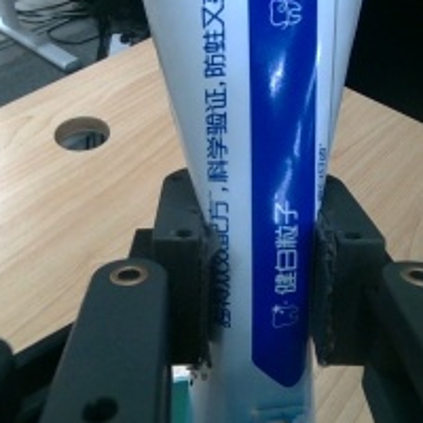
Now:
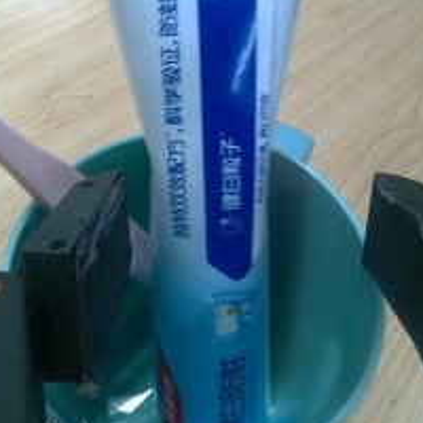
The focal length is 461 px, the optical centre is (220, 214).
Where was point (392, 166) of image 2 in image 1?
hidden
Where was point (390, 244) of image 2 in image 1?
on the gripper
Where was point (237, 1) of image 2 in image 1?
moved
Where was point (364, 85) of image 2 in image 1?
hidden
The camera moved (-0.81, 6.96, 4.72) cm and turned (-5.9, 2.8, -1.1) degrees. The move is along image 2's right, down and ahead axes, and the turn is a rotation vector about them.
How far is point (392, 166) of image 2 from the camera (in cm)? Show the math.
Match in image 1: hidden, so can't triangulate
Depth by eye ≈ 27.7 cm
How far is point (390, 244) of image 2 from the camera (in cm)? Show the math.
Match in image 1: it moves with the camera, so can't triangulate
Depth by eye ≈ 9.2 cm
